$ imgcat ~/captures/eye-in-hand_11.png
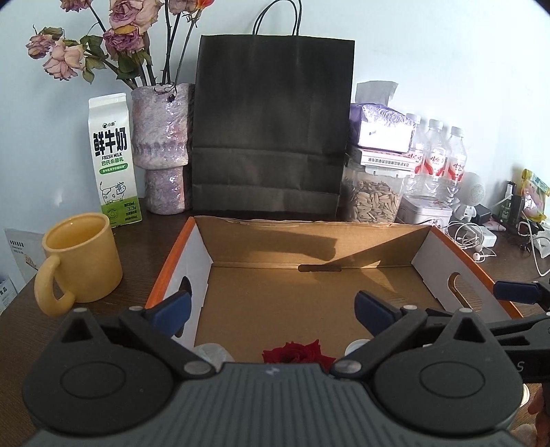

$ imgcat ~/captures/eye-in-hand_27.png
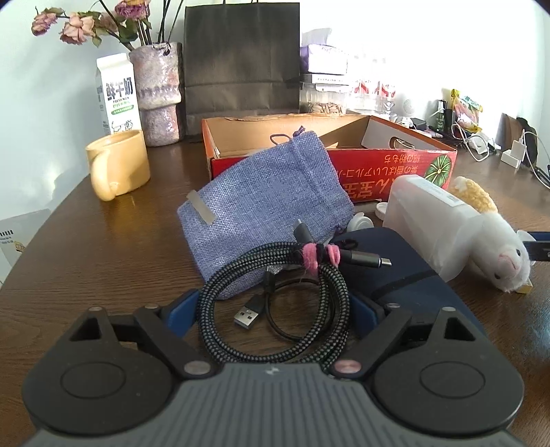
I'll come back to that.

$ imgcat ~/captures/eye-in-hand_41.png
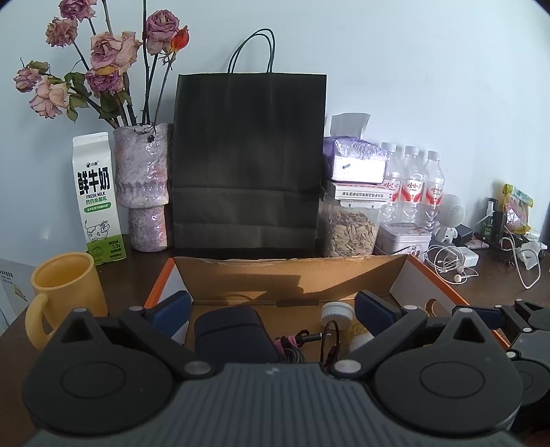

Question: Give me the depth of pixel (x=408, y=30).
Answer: 399 millimeters

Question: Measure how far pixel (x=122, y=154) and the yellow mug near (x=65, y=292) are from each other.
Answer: 262 millimeters

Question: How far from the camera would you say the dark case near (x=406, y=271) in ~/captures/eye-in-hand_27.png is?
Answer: 157 millimeters

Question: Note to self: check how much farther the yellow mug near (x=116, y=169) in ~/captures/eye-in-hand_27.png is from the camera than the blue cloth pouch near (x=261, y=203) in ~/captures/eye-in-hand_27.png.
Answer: 89 millimeters

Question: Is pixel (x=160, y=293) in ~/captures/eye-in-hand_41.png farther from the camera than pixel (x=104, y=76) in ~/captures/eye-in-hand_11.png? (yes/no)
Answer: no

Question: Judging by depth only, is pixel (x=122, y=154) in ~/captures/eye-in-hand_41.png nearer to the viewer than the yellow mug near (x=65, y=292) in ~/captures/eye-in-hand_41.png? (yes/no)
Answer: no

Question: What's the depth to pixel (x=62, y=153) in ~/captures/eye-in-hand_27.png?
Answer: 548 millimeters

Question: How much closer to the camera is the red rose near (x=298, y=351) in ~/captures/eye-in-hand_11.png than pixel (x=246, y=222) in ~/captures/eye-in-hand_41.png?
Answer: 268 millimeters

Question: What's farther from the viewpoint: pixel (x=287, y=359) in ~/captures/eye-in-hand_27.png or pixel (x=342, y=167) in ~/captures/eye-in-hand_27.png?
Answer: pixel (x=342, y=167) in ~/captures/eye-in-hand_27.png

